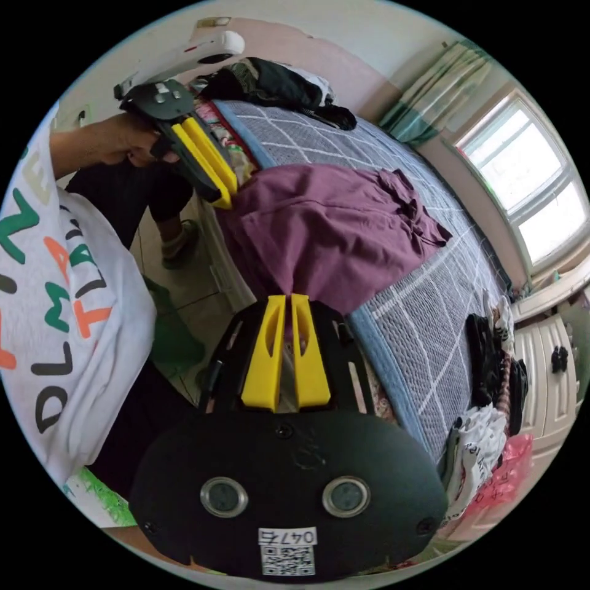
Checking: how far is point (393, 182) from my camera right now? In centimetres, please. Answer: About 41.2 centimetres.
which is nearer, point (437, 375) or point (267, 200) Answer: Point (267, 200).
camera to point (423, 303) distance pls
In centimetres, please. Answer: About 29.8 centimetres.
Quick sanity check: point (181, 361) more than 25 centimetres out from the camera? (yes/no) Answer: Yes.
I need the actual distance from point (447, 251) to point (350, 169), not the on-screen one. In centimetres, please. Answer: About 46.3 centimetres.
